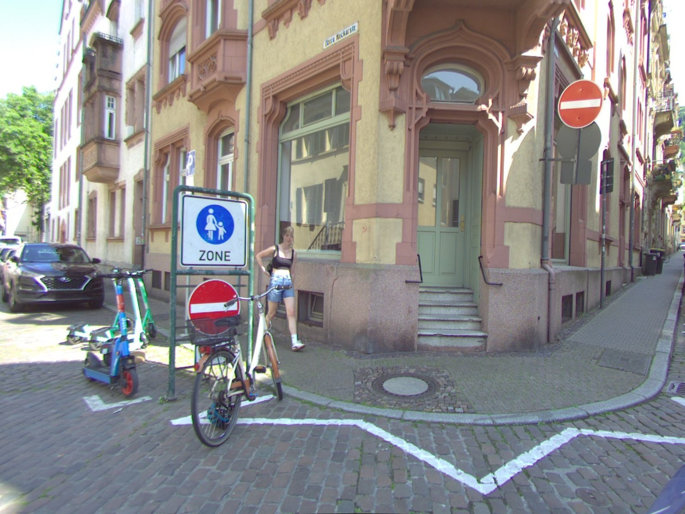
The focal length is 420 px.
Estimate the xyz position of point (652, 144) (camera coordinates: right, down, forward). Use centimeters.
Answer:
(1575, -547, 2096)

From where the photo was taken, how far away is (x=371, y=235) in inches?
234

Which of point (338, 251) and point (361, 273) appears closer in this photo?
point (361, 273)

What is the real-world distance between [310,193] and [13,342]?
5660 mm

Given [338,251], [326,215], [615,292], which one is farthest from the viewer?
[615,292]

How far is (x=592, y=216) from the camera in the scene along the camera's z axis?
9238mm

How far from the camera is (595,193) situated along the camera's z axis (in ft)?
30.8

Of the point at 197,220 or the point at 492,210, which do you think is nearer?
the point at 197,220

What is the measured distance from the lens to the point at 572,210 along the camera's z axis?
8.98 metres

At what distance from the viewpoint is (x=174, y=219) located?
4.47 metres

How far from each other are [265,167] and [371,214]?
3156mm

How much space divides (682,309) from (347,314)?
7904 mm

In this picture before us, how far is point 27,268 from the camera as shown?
396 inches

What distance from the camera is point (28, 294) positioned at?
986 cm

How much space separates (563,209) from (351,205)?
5510 mm

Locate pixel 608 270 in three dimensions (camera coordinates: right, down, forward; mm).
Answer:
(6555, 312, 10233)

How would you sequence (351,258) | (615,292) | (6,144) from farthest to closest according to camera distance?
(6,144) → (615,292) → (351,258)

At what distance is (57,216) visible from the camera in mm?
29570

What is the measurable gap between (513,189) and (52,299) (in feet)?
33.4

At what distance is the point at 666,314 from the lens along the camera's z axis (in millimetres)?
8366

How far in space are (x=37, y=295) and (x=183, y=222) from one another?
758cm

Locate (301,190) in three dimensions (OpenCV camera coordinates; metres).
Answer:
(-0.86, -1.35, 8.97)

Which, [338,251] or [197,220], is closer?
[197,220]
